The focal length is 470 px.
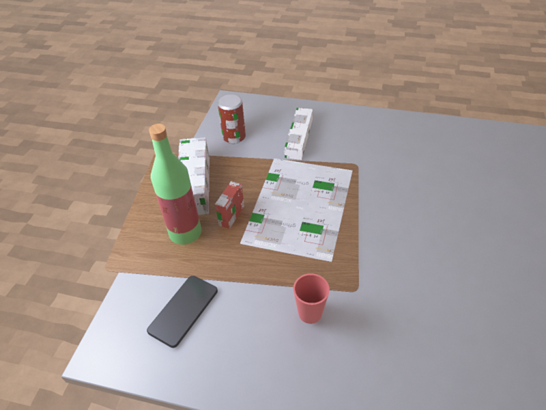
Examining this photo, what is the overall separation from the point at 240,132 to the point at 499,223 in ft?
2.250

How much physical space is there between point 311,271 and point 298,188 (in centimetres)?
25.0

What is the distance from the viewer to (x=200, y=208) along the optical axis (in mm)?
1101

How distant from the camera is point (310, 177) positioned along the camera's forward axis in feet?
3.916

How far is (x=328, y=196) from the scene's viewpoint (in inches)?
45.10

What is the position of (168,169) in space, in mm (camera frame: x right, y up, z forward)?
(-205, 70, 909)

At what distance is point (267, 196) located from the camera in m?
1.153

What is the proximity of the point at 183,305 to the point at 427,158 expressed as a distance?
73.0 cm

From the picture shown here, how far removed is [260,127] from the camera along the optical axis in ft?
4.404

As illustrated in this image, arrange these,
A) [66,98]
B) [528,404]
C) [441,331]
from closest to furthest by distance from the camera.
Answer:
1. [528,404]
2. [441,331]
3. [66,98]

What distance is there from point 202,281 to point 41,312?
1.032 meters

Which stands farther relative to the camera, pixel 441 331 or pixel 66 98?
pixel 66 98

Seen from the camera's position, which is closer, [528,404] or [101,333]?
[528,404]

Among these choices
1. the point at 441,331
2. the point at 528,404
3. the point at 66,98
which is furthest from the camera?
the point at 66,98

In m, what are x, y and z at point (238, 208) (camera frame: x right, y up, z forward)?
(-0.082, -0.007, 1.102)

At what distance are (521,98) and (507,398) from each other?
2124 millimetres

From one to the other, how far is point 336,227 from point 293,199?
13.6 cm

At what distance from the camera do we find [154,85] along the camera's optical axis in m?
2.696

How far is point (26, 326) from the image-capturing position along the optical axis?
1.667 m

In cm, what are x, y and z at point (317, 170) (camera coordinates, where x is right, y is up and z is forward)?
(11.4, 9.0, 121.0)

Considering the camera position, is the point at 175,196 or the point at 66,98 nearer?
the point at 175,196

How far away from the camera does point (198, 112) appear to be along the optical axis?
98.64 inches

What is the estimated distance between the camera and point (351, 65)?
9.091 ft
